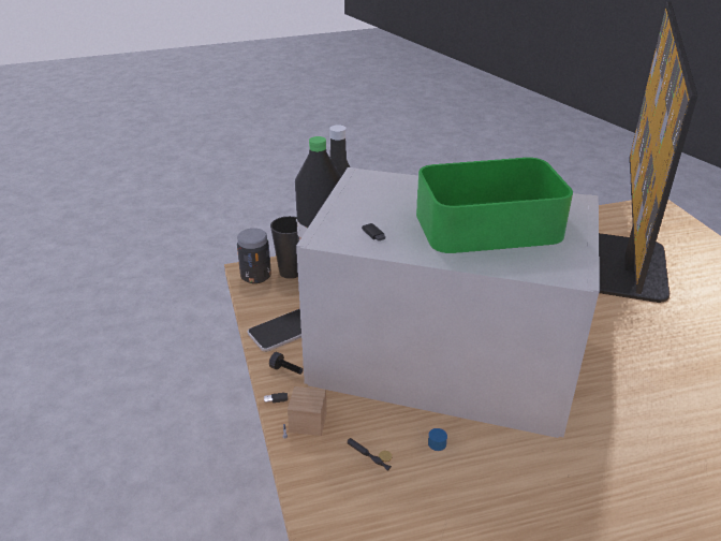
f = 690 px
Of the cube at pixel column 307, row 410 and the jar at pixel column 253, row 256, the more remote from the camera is the jar.
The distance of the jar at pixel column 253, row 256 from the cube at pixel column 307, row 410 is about 41.4 cm.
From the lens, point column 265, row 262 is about 136.3 cm away.
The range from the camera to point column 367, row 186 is 115.0 cm.
